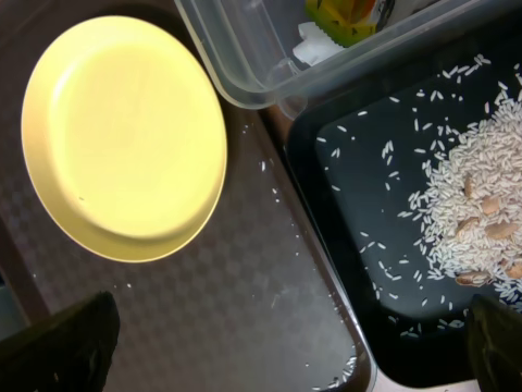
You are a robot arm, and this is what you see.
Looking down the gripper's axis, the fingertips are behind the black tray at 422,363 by 4 in.
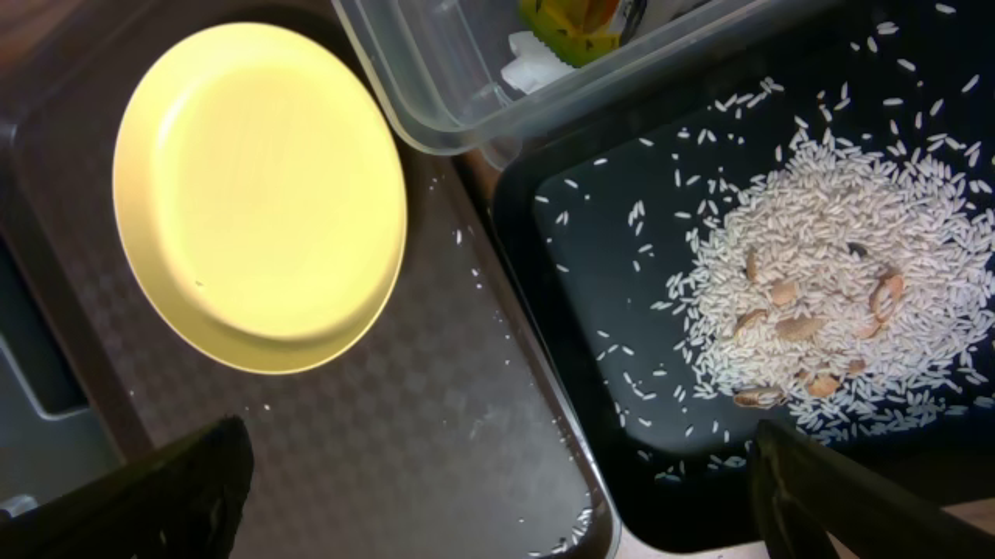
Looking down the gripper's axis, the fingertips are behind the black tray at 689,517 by 4 in.
